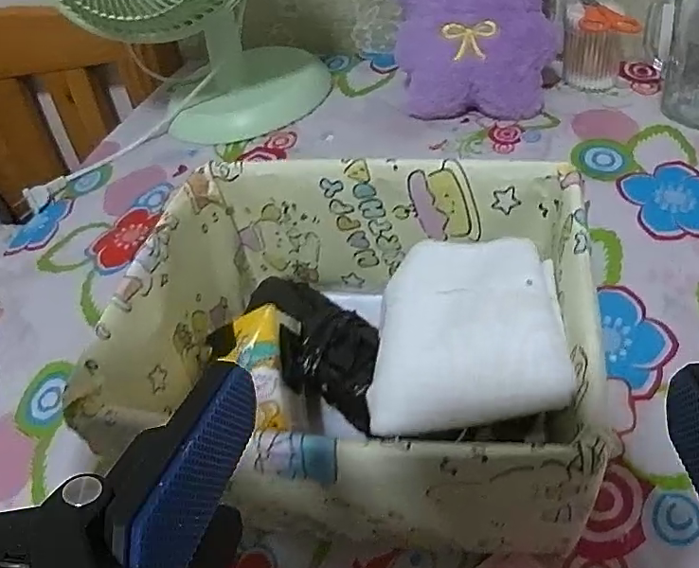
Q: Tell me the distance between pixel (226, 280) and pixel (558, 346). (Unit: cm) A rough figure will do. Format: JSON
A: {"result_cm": 19}
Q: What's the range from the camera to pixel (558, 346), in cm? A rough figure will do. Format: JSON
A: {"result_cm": 19}
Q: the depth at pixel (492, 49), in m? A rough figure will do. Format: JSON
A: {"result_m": 0.43}
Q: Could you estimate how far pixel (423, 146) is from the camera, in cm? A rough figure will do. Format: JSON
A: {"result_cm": 46}
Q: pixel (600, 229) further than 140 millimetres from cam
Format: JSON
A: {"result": true}
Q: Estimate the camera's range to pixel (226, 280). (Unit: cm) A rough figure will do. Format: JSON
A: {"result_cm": 32}
